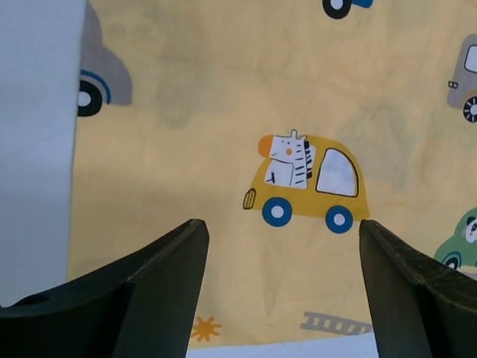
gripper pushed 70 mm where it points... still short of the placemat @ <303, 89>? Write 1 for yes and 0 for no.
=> 1
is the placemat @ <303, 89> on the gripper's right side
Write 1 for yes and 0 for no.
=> 1
